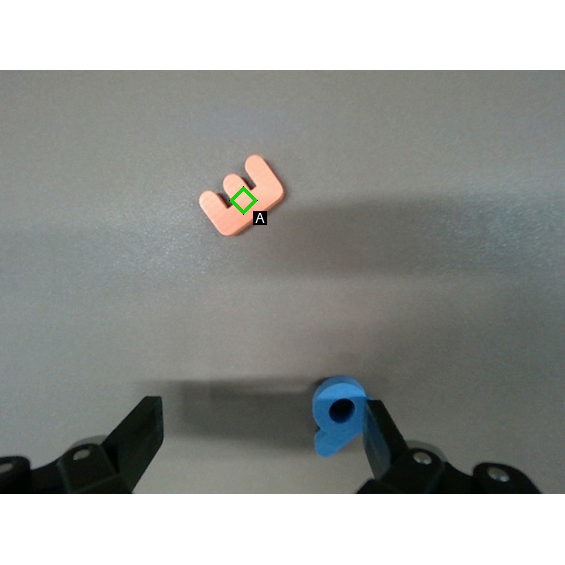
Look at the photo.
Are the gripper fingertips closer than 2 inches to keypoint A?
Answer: no
